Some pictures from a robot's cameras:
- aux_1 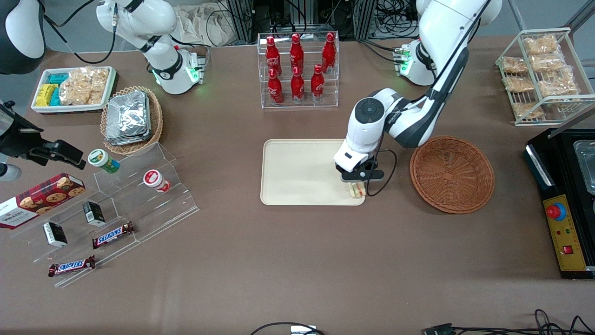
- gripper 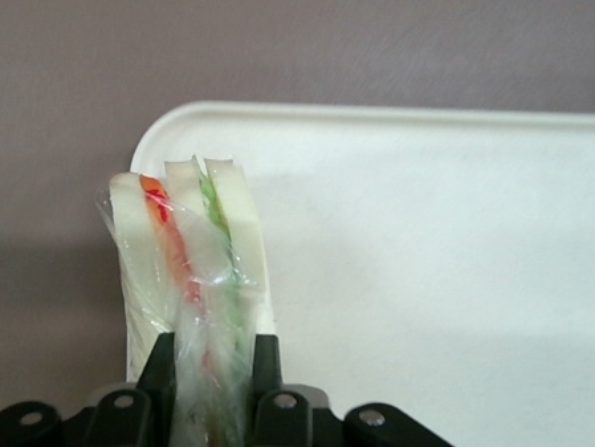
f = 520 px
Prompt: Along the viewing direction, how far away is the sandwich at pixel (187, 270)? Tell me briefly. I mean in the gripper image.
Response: 15.5 cm or so.

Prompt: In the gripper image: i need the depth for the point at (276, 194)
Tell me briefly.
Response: About 23.3 cm from the camera.

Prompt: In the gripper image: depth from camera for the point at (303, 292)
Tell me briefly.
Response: Roughly 23.8 cm.

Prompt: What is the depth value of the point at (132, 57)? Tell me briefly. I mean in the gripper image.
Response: 22.6 cm, roughly.

